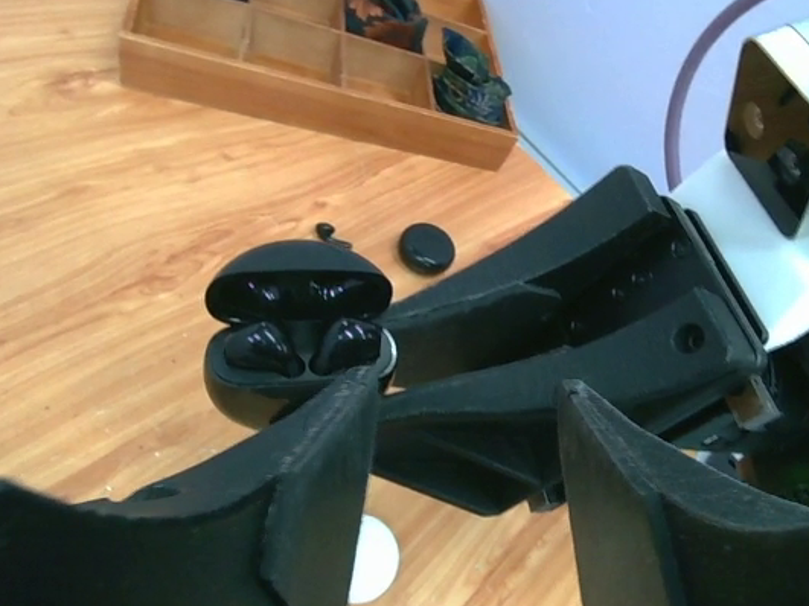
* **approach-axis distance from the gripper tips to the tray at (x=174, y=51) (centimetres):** 37
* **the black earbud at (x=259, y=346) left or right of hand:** left
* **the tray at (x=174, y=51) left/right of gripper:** left
